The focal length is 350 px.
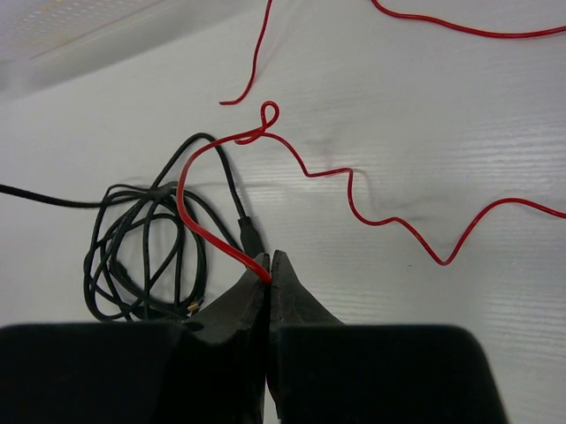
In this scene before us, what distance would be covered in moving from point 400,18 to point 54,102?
0.39 meters

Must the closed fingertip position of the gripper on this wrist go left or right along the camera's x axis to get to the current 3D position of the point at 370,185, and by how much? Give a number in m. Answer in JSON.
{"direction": "right", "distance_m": 0.067}

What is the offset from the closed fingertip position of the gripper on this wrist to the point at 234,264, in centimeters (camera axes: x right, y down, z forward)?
(-3.9, 2.5, 15.9)

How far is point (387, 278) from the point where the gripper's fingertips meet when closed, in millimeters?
130

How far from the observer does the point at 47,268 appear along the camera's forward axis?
439 millimetres

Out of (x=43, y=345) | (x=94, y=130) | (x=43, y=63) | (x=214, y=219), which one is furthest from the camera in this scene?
(x=43, y=63)

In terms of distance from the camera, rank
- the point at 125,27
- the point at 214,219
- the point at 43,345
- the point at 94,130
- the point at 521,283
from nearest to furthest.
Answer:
the point at 43,345 → the point at 521,283 → the point at 214,219 → the point at 125,27 → the point at 94,130

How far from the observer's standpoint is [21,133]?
0.45 m

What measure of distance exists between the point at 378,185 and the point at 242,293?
6.91 inches

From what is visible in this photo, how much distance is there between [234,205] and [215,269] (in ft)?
0.21

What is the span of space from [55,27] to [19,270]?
32.1 centimetres

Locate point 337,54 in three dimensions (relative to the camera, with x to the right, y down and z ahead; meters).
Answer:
(0.039, -0.117, 0.254)

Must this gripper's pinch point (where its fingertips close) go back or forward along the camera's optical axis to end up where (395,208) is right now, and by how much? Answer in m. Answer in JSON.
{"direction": "forward", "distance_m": 0.094}

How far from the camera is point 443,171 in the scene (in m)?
0.23

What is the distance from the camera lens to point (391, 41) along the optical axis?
9.33 inches

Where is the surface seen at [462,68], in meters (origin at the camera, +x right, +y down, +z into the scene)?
(0.113, -0.093, 0.219)

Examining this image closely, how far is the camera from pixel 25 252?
1.507 feet

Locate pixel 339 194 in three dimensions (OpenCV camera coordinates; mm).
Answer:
(41, -15, 261)

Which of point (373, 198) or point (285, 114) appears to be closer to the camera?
point (373, 198)

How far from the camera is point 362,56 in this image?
0.809 feet

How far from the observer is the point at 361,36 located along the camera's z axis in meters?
0.25

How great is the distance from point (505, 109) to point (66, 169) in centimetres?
43.8

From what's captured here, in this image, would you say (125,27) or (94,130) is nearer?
(125,27)

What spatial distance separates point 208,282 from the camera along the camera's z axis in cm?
32.3

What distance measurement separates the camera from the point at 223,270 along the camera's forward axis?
31.4 cm

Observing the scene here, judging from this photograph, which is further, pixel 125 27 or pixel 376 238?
pixel 125 27

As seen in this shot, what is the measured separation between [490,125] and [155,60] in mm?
295
